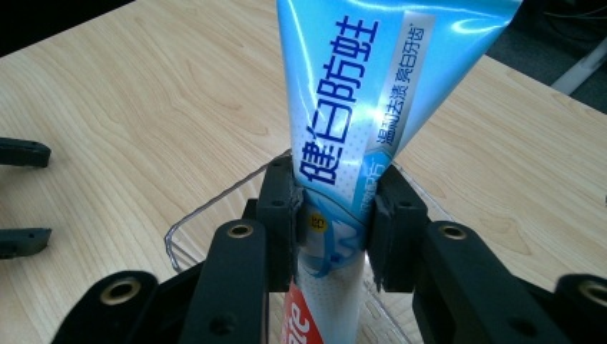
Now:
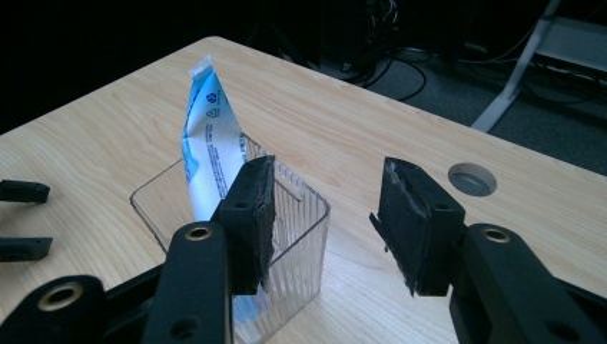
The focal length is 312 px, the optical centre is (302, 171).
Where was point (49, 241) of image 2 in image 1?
[47, 233]
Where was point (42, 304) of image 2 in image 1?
on the gripper
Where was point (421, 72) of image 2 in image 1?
hidden
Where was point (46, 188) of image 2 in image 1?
[46, 150]
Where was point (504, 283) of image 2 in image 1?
on the gripper
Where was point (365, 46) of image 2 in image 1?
out of view
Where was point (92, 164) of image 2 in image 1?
[107, 117]
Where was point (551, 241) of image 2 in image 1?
out of view
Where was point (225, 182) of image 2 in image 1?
hidden
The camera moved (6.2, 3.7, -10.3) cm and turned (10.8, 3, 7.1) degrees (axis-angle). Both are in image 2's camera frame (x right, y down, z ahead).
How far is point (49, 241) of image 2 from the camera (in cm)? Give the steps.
Match in image 1: (47, 233)
Lens distortion: small
Corrected for the turn = (47, 233) rotated by (-10.8, -3, -7.1) degrees = (14, 339)
Shift in y = 339 - 241 = 98 px
Pixels from centre = 339 - 171 = 168 px
Depth = (focal length * move down - pixels from centre * move ahead) / shift = (312 * 3.7 - 168 * (-10.3)) / 98 = (1154.4 - (-1730.4)) / 98 = 2884.8 / 98 = 29.4 cm
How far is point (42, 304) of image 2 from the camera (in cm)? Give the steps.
Match in image 1: it moves with the camera, so can't triangulate
Depth ≈ 5.3 cm
